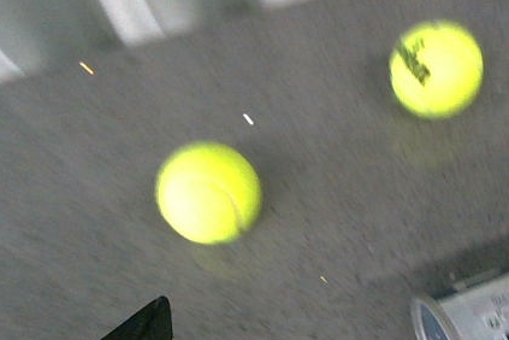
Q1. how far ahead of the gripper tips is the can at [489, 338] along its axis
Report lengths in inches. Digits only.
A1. 3.5

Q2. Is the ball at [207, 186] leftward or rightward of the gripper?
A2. left

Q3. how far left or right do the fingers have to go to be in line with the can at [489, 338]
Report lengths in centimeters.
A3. right: 7.1

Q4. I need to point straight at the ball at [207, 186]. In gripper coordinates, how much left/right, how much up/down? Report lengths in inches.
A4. left: 3.1 / down: 2.6

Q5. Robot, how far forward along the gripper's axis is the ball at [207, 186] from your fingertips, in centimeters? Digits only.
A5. 20.0

